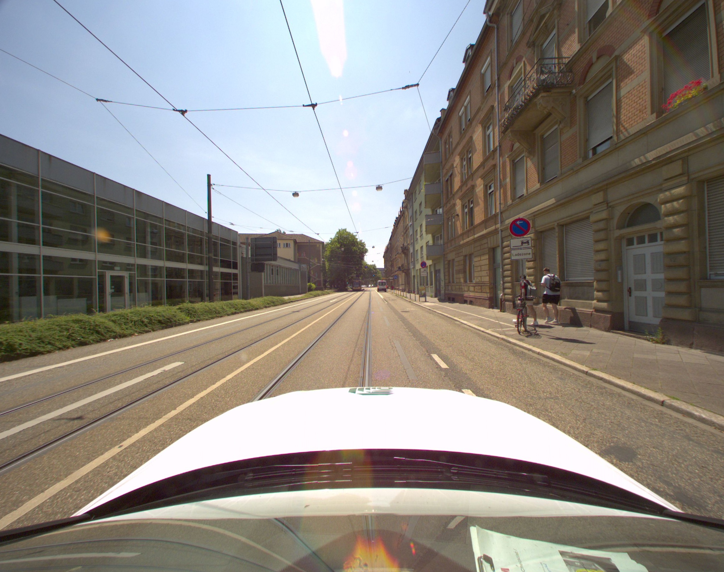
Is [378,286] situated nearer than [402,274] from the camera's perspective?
No

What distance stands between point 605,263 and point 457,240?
13023mm

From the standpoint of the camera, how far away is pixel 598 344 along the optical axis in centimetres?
632

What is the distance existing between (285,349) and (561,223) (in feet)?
32.2

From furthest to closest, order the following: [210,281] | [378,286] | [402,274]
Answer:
1. [378,286]
2. [402,274]
3. [210,281]

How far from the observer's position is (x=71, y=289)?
23074 millimetres

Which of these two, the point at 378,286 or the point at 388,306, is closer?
the point at 388,306

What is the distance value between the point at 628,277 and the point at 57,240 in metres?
37.5

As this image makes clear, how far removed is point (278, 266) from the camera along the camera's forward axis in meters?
39.6

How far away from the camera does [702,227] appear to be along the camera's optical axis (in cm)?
557

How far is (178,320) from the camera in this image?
1167 cm

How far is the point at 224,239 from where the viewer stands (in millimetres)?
27515

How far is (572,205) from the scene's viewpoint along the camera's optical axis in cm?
877

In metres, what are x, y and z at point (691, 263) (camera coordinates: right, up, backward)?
(6.73, 0.43, -5.62)

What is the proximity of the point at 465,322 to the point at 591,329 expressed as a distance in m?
3.77

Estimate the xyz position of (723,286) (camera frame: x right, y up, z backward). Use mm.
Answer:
(6735, -37, -5125)

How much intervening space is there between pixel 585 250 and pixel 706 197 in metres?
3.23

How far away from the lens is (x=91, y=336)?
314 inches

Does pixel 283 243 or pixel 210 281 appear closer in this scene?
pixel 210 281

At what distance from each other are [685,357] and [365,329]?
293 inches

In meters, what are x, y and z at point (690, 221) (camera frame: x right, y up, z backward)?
(6.69, 1.28, -5.61)

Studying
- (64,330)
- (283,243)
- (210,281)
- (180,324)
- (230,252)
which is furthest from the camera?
(283,243)

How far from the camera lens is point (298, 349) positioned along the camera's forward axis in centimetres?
660
